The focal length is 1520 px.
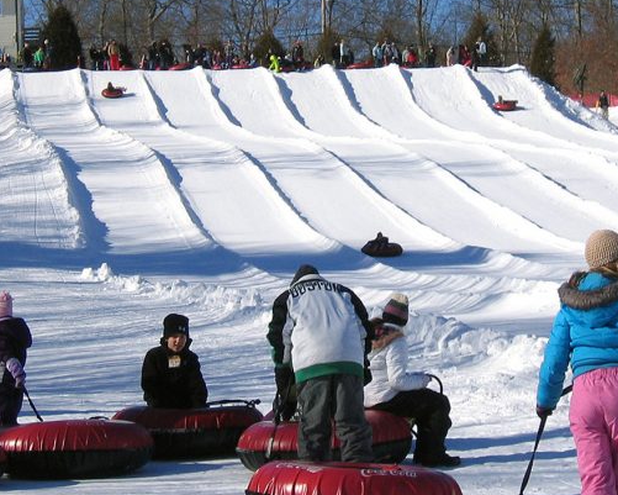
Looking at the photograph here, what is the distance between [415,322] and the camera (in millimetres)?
15159

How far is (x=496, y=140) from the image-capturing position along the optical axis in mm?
40734

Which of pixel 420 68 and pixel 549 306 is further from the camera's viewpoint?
pixel 420 68

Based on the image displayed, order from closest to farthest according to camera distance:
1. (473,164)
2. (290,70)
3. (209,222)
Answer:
1. (209,222)
2. (473,164)
3. (290,70)

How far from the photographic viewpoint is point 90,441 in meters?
8.49

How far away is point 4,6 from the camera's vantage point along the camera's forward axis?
7407 centimetres

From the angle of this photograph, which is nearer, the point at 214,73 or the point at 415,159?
the point at 415,159

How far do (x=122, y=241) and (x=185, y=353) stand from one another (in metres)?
17.9

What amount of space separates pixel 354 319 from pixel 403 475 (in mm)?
901

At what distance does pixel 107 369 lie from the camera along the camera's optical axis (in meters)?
14.0

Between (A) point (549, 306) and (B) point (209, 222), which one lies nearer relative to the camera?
(A) point (549, 306)

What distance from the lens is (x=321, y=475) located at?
267 inches

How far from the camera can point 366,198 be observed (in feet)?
106

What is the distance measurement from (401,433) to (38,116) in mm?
37867

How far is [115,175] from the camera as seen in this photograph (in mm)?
34798

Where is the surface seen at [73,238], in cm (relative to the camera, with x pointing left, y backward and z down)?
(418, -2705, -15)

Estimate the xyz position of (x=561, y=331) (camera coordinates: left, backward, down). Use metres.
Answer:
(-1.01, -6.11, 0.33)

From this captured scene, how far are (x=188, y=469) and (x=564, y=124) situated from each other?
3701 centimetres

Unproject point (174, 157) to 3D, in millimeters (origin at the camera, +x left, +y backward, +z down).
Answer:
(3307, -37372, -2213)

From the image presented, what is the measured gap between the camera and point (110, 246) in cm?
2705

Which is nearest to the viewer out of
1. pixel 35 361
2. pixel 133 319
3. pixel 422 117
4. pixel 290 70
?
pixel 35 361

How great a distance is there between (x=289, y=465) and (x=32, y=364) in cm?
772

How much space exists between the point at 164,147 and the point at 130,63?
22.0 metres
